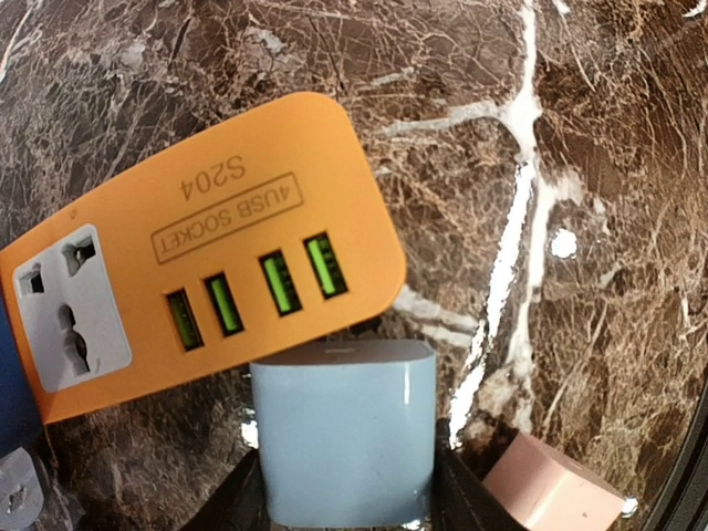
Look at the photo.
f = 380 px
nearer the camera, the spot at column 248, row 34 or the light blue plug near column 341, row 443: the light blue plug near column 341, row 443
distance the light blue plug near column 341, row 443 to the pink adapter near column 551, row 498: 2.3in
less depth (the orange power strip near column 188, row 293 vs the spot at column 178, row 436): the orange power strip near column 188, row 293
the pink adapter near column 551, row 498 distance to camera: 2.9in
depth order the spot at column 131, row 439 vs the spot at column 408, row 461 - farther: the spot at column 131, row 439
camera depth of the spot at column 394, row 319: 4.0in
